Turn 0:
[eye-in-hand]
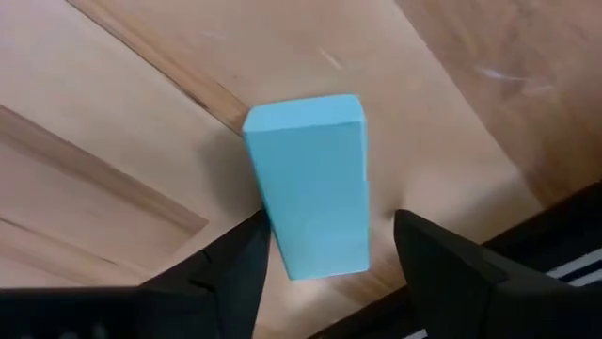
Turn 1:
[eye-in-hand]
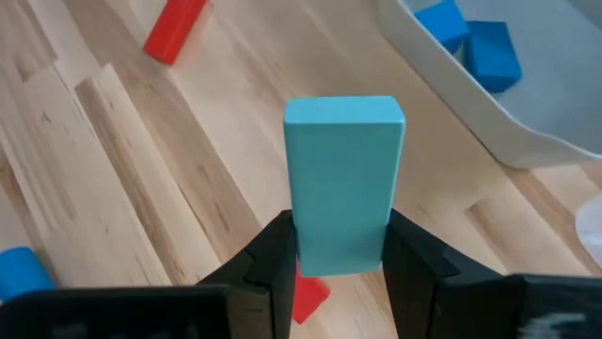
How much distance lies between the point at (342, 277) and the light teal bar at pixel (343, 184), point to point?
Around 16.6cm.
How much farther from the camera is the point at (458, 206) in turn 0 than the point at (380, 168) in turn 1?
3.1cm.
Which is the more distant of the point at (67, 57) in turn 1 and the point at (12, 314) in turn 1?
The point at (67, 57) in turn 1.
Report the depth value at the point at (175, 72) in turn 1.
Around 28.1cm.
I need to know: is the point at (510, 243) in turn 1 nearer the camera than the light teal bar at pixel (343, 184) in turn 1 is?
No.
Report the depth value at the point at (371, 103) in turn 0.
Around 8.5cm.
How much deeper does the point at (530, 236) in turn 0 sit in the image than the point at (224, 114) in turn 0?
Around 3.2cm.
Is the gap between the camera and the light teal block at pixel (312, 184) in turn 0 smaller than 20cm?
Yes.
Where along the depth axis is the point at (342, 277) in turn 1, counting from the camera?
Around 23.0cm.
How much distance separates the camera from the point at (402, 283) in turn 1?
Around 7.8cm.
